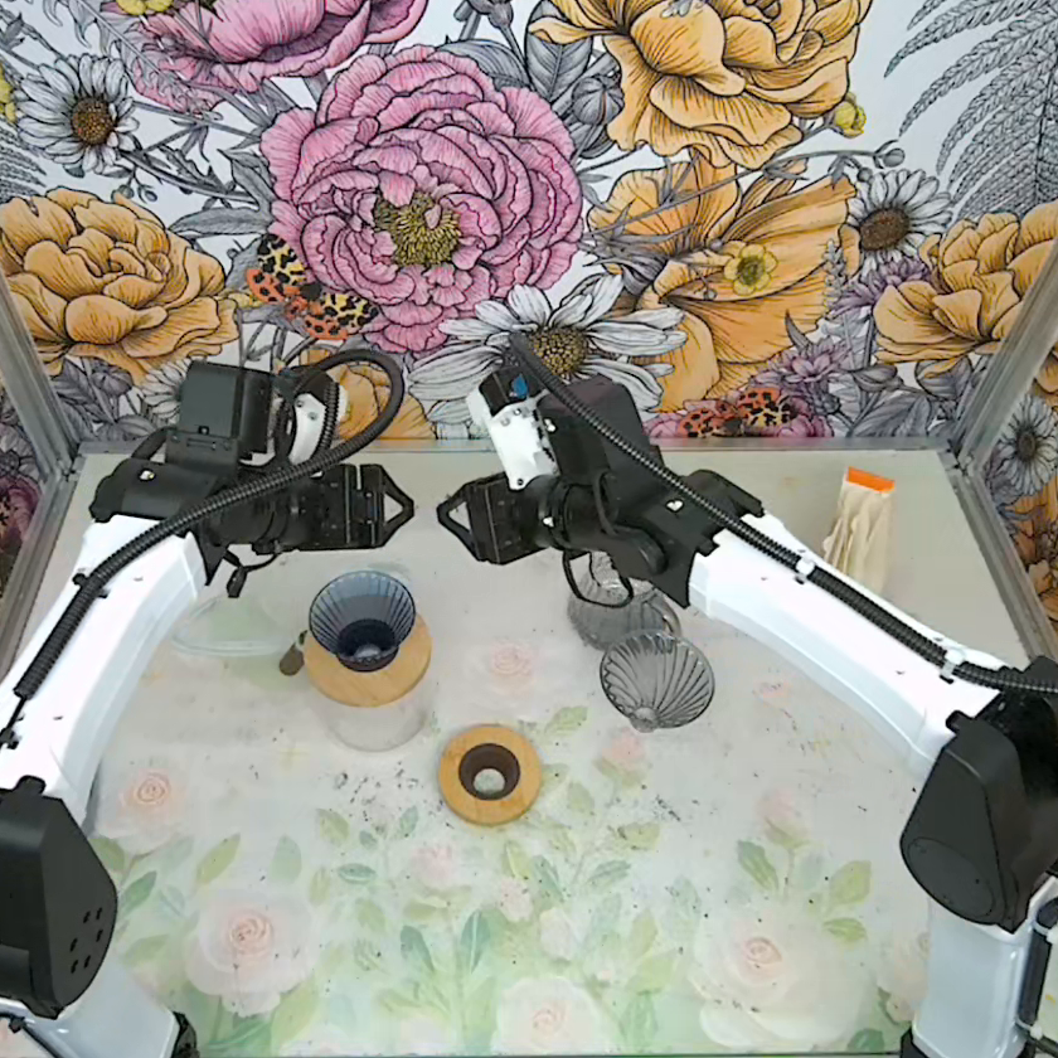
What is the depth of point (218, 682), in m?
1.025
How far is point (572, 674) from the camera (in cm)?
103.1
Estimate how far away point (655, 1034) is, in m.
0.802
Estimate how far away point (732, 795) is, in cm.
93.7
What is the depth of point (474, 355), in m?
1.174
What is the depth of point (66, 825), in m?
0.445
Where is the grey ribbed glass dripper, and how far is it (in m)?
(658, 680), 0.976 m
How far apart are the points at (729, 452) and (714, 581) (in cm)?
72.0
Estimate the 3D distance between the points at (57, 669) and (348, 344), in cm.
73.4
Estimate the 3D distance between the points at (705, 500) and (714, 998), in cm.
49.0
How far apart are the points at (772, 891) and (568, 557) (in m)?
0.387
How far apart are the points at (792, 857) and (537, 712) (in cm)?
28.0
